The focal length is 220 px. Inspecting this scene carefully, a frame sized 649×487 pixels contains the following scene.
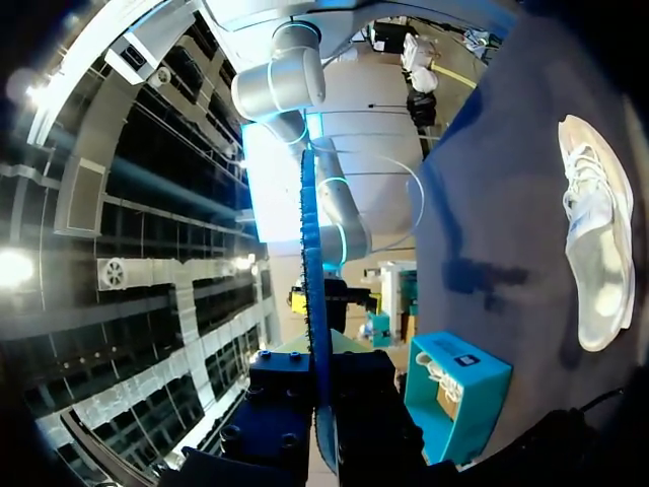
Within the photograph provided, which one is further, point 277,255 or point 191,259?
point 191,259

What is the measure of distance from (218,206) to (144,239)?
2.495 metres

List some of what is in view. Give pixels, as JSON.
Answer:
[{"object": "insole", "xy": [309, 294]}]

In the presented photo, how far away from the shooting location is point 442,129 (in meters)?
1.660

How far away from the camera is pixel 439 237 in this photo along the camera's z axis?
2.275 feet

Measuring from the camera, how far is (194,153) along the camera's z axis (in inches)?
178.46

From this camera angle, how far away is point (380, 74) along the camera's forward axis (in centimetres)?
195.4

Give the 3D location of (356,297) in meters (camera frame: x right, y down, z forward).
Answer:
(0.057, 0.082, 0.349)

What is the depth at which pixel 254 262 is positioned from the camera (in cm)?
697.9

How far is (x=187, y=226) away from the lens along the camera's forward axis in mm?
4561

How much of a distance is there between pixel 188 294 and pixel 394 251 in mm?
4749

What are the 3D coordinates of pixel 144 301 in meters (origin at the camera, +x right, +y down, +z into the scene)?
(-3.724, 1.112, 3.246)

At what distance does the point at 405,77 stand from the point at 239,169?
572.6 cm

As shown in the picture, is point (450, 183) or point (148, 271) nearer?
point (450, 183)

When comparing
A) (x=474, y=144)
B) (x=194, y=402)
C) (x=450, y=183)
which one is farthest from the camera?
(x=194, y=402)

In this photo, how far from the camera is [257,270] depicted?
22.814 ft

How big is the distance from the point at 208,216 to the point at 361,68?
514.8 centimetres

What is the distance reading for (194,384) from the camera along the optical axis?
390.7cm
